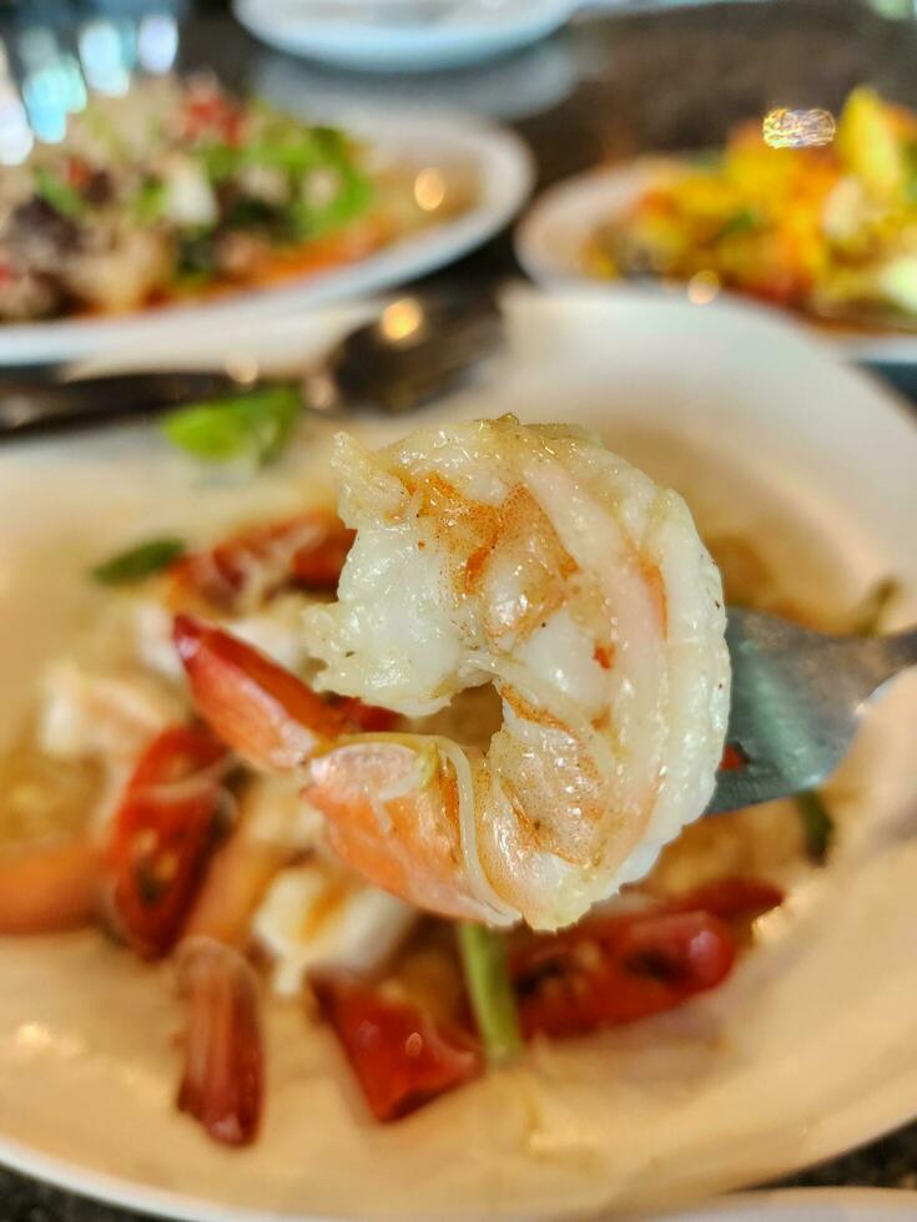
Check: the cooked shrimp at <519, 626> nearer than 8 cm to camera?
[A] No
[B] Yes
A
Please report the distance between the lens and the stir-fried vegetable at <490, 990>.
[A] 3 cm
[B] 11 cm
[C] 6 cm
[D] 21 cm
D
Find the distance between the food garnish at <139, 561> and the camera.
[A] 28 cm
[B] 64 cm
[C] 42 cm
A
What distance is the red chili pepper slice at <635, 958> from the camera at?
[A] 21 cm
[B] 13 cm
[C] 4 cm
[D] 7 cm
A
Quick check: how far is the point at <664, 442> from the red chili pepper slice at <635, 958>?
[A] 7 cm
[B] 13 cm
B
